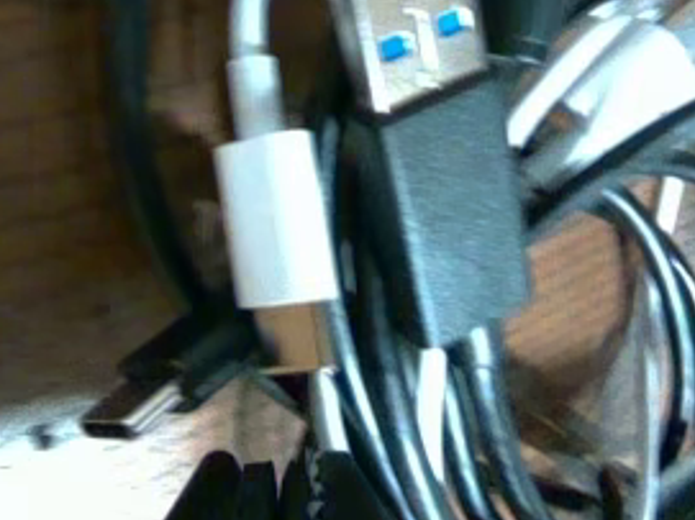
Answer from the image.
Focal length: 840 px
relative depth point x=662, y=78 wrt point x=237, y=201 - 3 cm
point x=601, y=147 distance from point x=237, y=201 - 5 cm
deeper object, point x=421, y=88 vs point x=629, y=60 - Point x=629, y=60
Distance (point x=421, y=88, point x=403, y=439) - 4 cm
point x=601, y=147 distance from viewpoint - 11 cm
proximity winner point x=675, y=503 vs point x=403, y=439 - Point x=403, y=439
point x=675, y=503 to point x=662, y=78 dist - 7 cm
